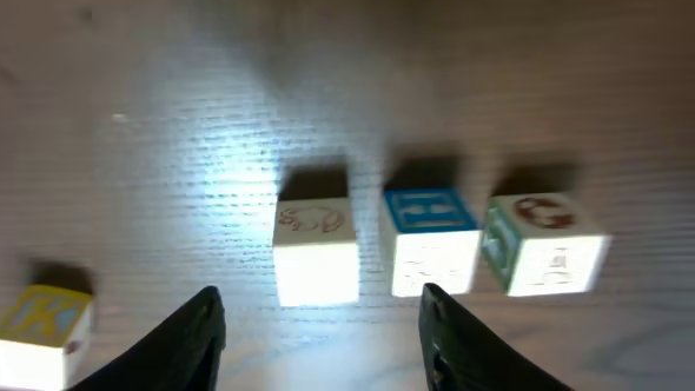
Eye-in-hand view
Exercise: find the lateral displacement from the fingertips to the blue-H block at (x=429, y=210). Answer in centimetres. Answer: right 4.4 cm
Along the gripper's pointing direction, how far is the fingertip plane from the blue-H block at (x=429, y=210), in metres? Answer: ~0.059 m
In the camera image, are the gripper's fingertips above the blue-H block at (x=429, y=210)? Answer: no
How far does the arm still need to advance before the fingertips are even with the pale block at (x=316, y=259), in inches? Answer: ~1.7 in
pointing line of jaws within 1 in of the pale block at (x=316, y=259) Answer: yes
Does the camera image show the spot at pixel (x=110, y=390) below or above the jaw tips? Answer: below
